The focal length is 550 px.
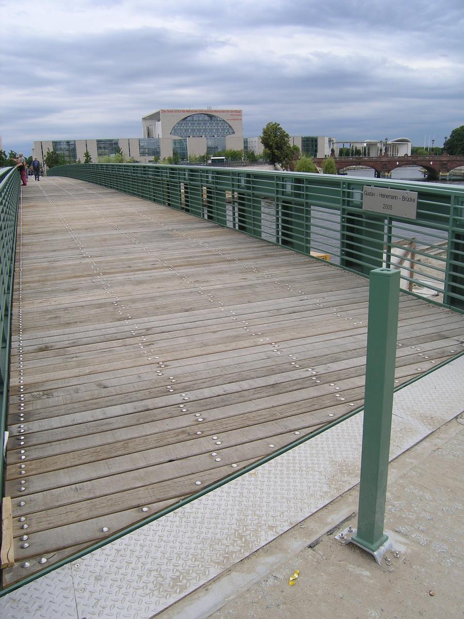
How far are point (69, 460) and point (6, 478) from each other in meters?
0.36

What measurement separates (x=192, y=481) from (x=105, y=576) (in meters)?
0.77

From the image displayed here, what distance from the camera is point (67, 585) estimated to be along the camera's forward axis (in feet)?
7.76

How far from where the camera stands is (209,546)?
2.57 metres

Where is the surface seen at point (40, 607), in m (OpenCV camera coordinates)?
(-0.79, 1.22, 2.26)

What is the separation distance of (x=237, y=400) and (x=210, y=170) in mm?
8894

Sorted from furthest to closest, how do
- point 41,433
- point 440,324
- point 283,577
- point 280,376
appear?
1. point 440,324
2. point 280,376
3. point 41,433
4. point 283,577

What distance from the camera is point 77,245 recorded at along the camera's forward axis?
10609 millimetres

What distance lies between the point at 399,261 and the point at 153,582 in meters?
20.4

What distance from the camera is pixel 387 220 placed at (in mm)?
6574

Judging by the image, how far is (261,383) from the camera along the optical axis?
14.0ft

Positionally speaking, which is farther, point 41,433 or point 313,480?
point 41,433

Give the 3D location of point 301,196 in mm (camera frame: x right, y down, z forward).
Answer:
(1111, -1799, 8758)

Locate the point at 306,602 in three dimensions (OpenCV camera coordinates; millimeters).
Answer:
(301, 1181, 2223)

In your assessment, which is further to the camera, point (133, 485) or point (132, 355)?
point (132, 355)

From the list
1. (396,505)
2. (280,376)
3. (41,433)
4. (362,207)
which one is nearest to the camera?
(396,505)

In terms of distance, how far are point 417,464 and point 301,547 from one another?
0.98 metres

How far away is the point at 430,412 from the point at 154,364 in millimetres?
2239

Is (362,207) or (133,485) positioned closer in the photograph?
(133,485)

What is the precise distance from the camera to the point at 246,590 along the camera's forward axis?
2305mm

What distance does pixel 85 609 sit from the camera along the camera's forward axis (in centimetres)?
225

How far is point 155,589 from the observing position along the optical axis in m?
2.33

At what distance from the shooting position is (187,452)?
337cm
